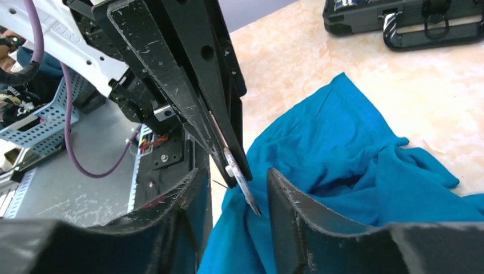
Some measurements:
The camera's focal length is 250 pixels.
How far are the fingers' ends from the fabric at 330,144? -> 23.6 cm
